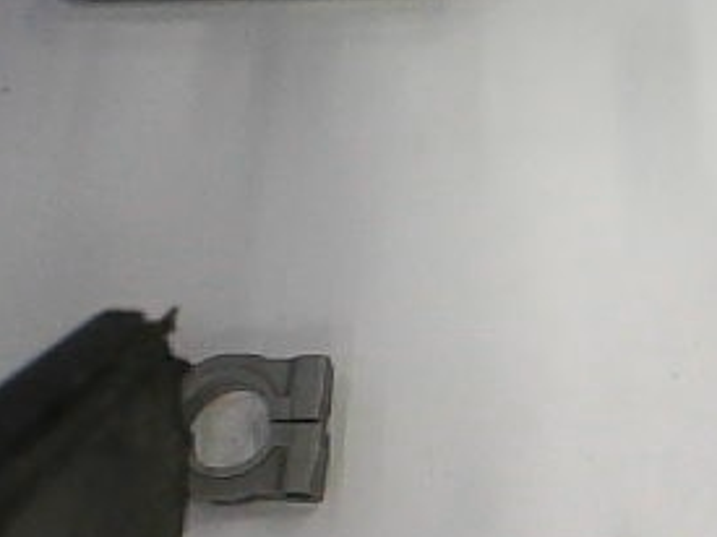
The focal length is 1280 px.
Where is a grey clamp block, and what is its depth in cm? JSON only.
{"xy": [256, 413], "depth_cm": 36.1}
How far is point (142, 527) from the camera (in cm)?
10.0
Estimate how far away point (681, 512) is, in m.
0.34
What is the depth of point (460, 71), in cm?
42.5
